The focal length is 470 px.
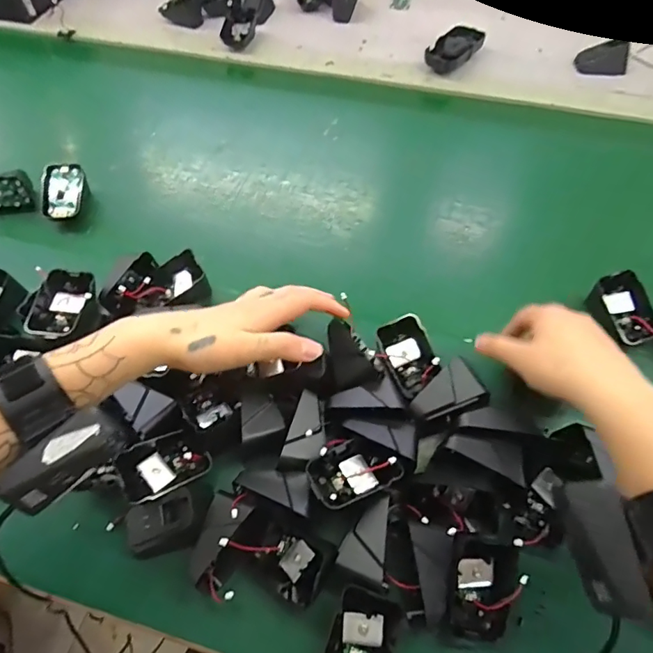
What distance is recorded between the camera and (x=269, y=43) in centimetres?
75.1

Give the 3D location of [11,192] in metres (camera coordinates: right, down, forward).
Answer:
(-0.368, -0.157, 0.552)

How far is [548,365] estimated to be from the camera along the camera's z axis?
341mm

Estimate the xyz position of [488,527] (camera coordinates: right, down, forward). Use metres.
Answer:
(0.125, 0.155, 0.363)

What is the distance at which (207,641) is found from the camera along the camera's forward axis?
13.97 inches

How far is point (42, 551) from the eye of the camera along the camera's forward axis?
0.401 m

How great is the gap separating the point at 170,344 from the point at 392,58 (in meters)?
0.611

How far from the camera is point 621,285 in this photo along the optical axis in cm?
45.9

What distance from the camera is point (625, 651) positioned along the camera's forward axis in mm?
332

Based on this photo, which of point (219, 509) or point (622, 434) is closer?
point (622, 434)

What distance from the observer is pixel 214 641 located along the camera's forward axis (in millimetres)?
354

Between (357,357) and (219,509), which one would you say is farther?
(357,357)

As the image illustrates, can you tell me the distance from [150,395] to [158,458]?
0.173ft

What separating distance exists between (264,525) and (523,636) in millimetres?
205

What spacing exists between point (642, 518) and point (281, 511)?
242mm

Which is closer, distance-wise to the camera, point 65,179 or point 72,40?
point 65,179

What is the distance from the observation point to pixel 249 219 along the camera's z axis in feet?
1.825

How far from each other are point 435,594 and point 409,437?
0.361ft

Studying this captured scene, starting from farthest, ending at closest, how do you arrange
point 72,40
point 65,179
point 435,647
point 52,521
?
point 72,40 → point 65,179 → point 52,521 → point 435,647

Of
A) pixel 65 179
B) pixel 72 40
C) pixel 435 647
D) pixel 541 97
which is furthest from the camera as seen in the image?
pixel 72 40

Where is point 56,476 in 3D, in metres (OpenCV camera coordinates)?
(-0.158, 0.088, 0.276)

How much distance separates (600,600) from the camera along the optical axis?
0.266 m

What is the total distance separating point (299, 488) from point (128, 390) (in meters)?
0.166
